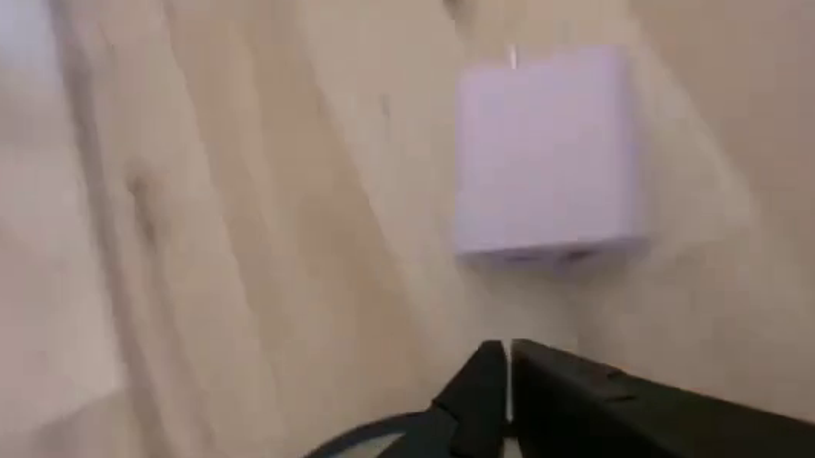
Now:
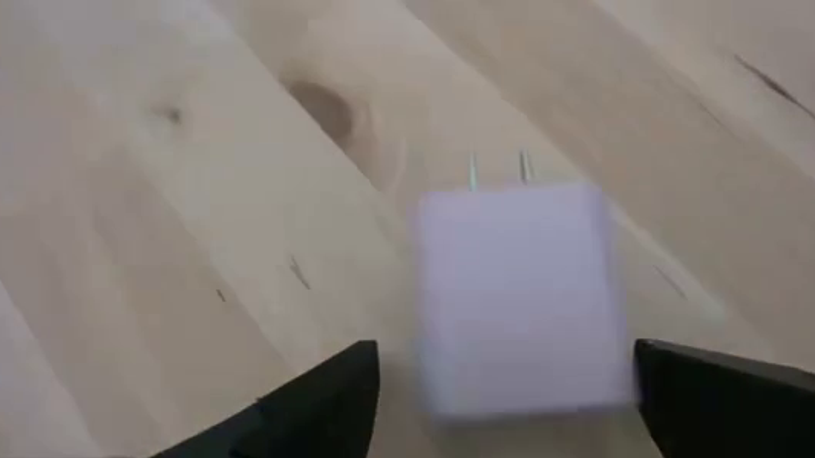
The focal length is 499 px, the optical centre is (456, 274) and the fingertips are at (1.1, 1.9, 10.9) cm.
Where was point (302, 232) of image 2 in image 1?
[398, 79]
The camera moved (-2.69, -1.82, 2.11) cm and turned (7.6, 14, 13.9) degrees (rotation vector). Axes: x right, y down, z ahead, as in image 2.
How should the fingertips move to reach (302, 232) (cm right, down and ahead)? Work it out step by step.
In image 1: (398, 79)
Lens distortion: small
Without the rotation = (398, 79) rotated by (-7.6, -14, -13.9) degrees = (234, 176)
Disparity in x = 234 - 302 = -68 px
Pixels from centre = 234 - 456 = -222 px
Depth = (focal length × move right - pixels from centre × move ahead) / disparity = (499 × (-2.69) - (-222) × 2.11) / (-68) = (-1342.31 - (-468.42)) / (-68) = -873.89 / (-68) = 12.9 cm
Right of the camera = (x - centre x) × depth / focal length = (302 - 456) × 12.9 / 499 = -4.0 cm
Down from the camera = (y - centre y) × depth / focal length = (232 - 274) × 12.9 / 499 = -1.1 cm
Offset = (right, down, depth) - fingertips = (-4.0, -1.1, 12.9) - (1.1, 1.9, 10.9) = (-5.1, -3.0, 2.0) cm
Would closing now pinch that exact spot? no
